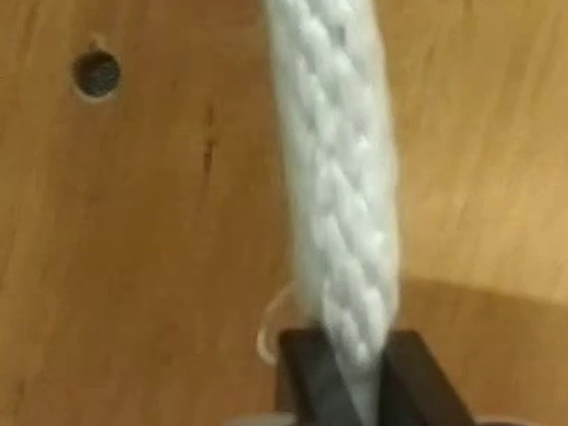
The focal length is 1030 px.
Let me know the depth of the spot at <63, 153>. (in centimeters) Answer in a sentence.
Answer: The spot at <63, 153> sits 20.2cm from the camera.
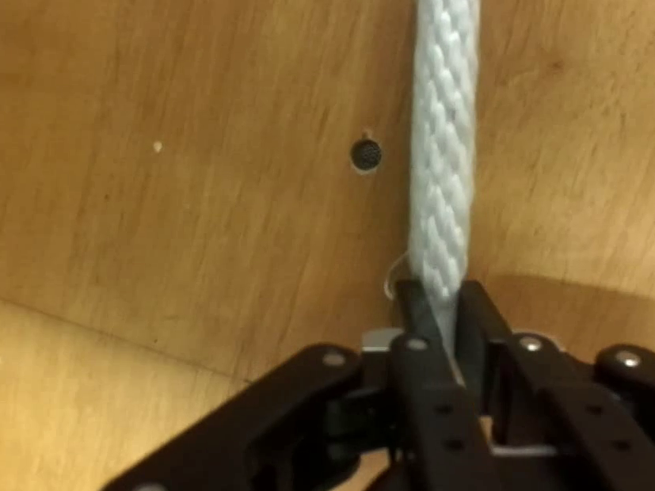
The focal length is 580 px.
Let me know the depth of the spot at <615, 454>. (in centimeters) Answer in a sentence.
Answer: The spot at <615, 454> sits 8.5cm from the camera.
